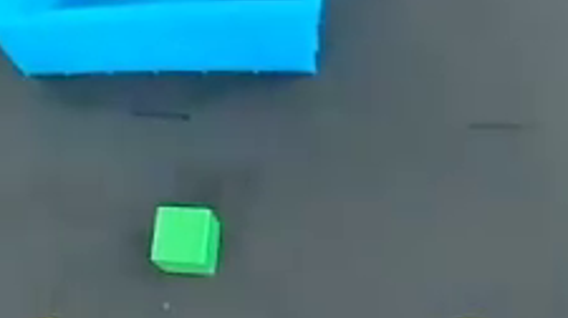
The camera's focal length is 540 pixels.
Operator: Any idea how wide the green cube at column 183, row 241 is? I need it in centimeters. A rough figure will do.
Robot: 4 cm
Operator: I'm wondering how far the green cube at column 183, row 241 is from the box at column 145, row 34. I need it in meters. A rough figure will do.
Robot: 0.13 m
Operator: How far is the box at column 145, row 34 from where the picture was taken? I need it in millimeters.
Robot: 309 mm
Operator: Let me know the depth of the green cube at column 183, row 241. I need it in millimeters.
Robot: 269 mm
